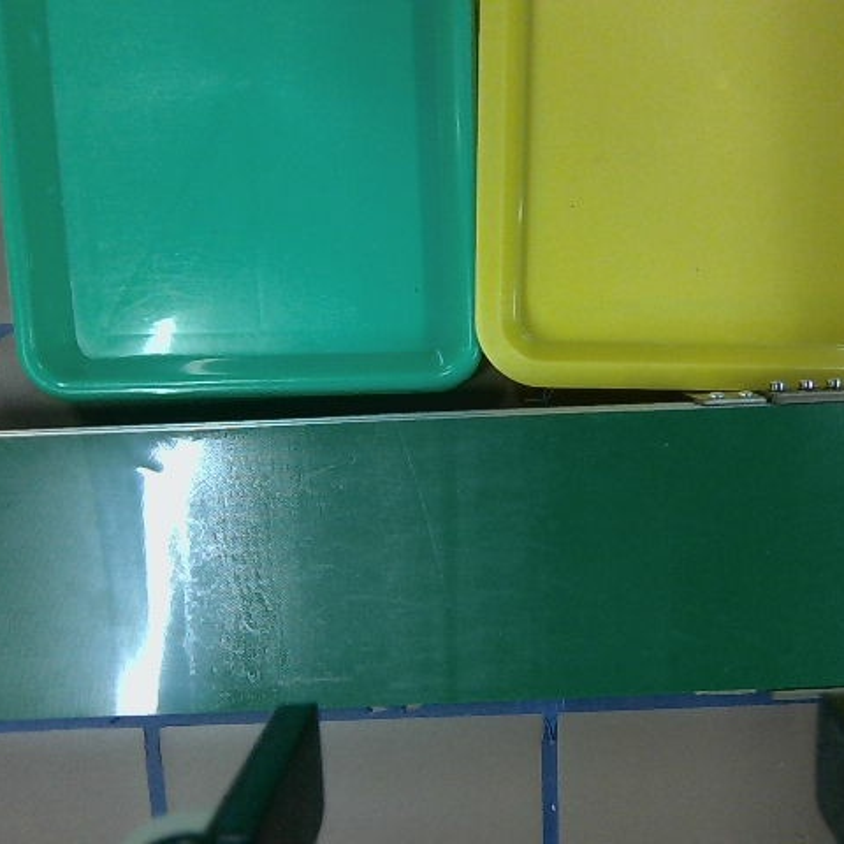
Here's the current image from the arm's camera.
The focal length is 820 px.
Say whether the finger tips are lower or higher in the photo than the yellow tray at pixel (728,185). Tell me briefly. In the photo, the finger tips appear lower than the yellow tray at pixel (728,185).
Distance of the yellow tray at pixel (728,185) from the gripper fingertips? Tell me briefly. 14.4 inches, roughly.
